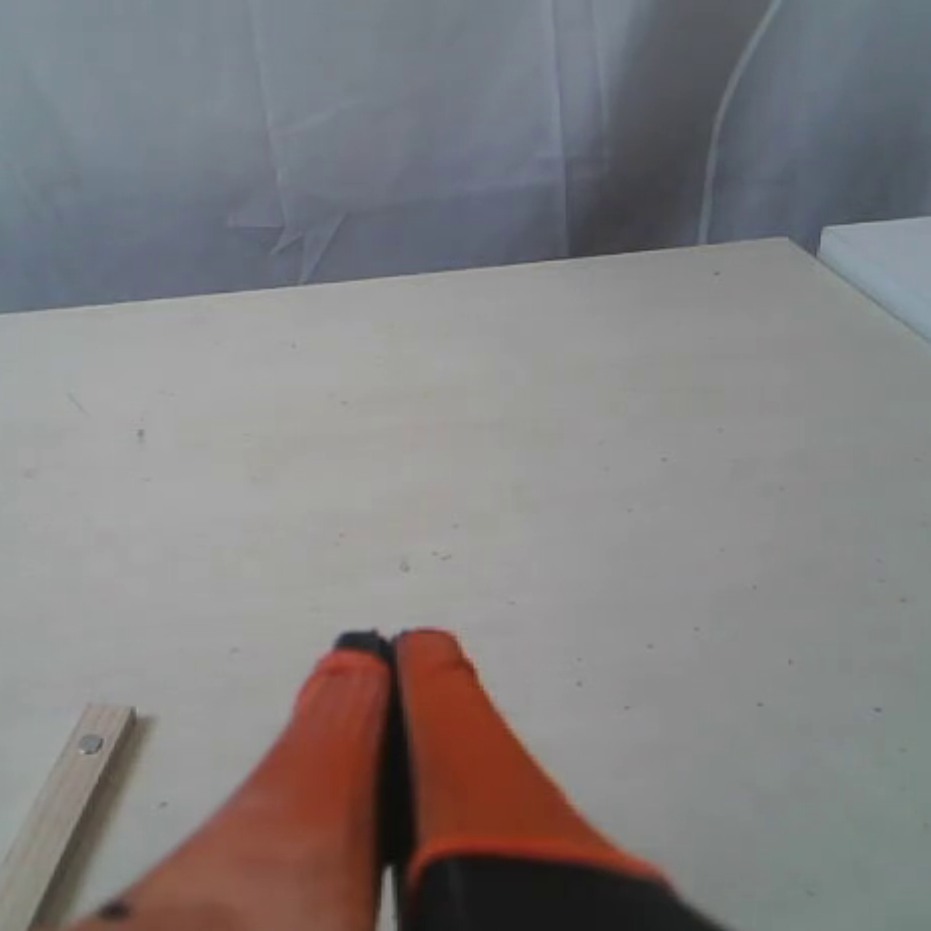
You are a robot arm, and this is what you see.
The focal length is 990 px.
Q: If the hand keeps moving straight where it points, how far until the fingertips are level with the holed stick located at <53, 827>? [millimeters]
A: 152 millimeters
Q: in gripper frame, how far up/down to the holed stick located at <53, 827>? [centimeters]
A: 15 centimeters down
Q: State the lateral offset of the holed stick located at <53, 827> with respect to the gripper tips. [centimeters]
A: 11 centimeters to the left
